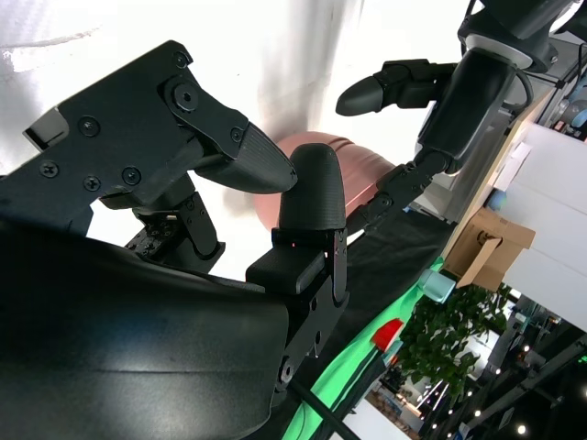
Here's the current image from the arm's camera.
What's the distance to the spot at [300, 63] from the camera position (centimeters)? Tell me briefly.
The camera sees the spot at [300, 63] at a depth of 32.3 cm.

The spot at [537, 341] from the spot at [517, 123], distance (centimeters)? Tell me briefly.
The 3D distance between the spot at [537, 341] and the spot at [517, 123] comes to 448.3 cm.

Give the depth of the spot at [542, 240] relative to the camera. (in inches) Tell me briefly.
The camera is separated from the spot at [542, 240] by 79.4 in.

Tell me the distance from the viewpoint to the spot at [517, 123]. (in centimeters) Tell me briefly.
The spot at [517, 123] sits 156.2 cm from the camera.

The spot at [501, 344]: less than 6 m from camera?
Yep.

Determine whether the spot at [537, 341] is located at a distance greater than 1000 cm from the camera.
Nope.

